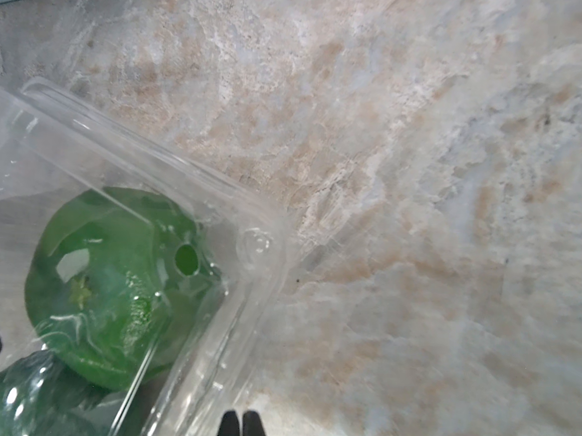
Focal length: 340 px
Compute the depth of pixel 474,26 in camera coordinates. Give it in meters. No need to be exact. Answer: 0.16 meters.
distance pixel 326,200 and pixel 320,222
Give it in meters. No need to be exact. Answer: 0.01 meters.
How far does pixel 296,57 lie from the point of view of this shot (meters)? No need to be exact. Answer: 0.17 meters.
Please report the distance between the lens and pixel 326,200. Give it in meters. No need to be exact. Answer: 0.16 meters.
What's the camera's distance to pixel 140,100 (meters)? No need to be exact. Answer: 0.19 meters.
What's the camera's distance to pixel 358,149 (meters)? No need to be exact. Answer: 0.16 meters.
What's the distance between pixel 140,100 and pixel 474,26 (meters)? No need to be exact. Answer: 0.17 meters.
